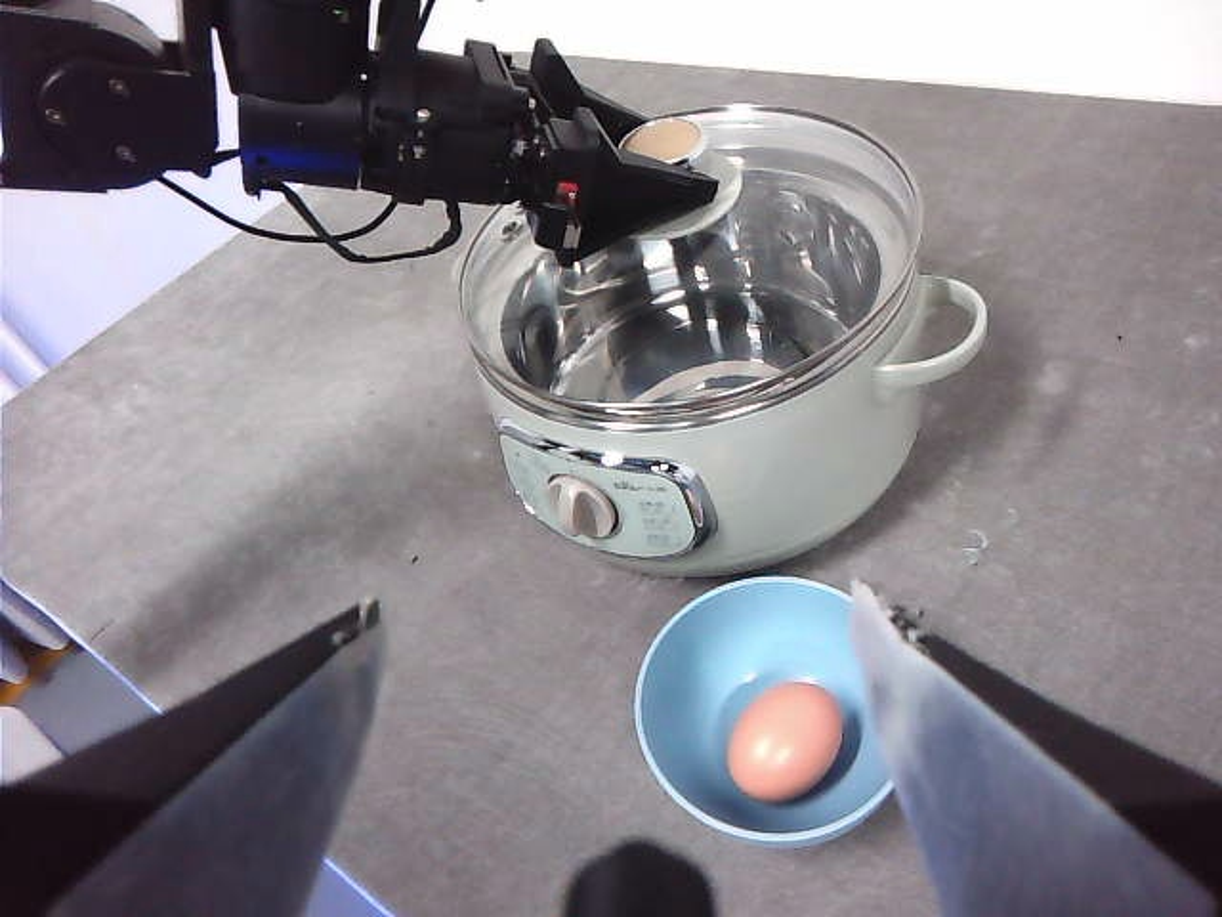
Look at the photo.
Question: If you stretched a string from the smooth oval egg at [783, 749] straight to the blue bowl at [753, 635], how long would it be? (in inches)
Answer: roughly 2.4in

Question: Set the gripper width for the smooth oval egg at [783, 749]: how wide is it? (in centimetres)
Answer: roughly 5.7cm

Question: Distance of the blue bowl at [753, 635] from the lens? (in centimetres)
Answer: roughly 41.6cm

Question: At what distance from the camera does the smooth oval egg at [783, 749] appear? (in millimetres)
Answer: roughly 370mm

